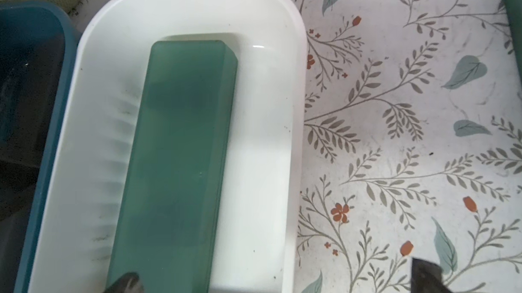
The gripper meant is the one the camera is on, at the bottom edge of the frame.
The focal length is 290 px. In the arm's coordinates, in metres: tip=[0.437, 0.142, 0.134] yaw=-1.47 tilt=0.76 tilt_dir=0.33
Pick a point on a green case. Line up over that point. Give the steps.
Green case: at (180, 165)
Spot straight below the gripper: (313, 249)
Gap right in the image ≈ -0.093 m
Gap up in the image ≈ 0.055 m
Image right, in the arm's axes = (cos(yaw), sin(yaw)) = (cos(-1.47), sin(-1.47)) = (0.101, -0.995)
Image up, in the arm's axes = (-sin(yaw), cos(yaw)) = (0.995, 0.101)
Move = gap right × image right + gap up × image up = -0.093 × (0.101, -0.995) + 0.055 × (0.995, 0.101) = (0.045, 0.098) m
Target = tip + move = (0.437, 0.142) + (0.045, 0.098) = (0.482, 0.240) m
Length of the move = √(0.045² + 0.098²) = 0.108 m
Lined up before the move (within 0.02 m)? 0.108 ≥ 0.02, so no
